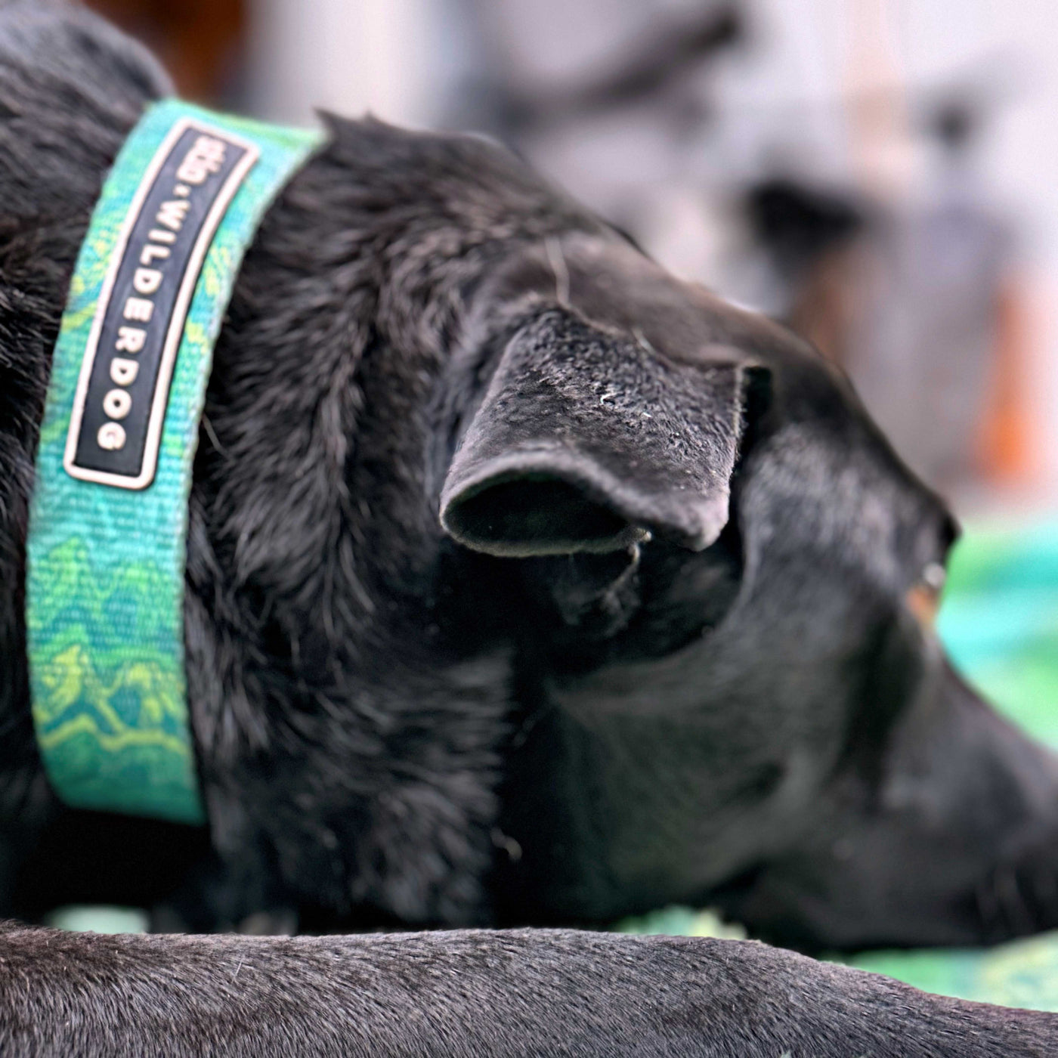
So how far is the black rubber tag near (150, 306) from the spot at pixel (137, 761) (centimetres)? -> 7.3 centimeters.
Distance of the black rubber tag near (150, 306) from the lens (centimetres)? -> 29.8 centimeters.
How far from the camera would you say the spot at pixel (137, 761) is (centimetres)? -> 30.5 centimeters.
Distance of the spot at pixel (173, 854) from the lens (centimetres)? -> 33.0 centimeters.
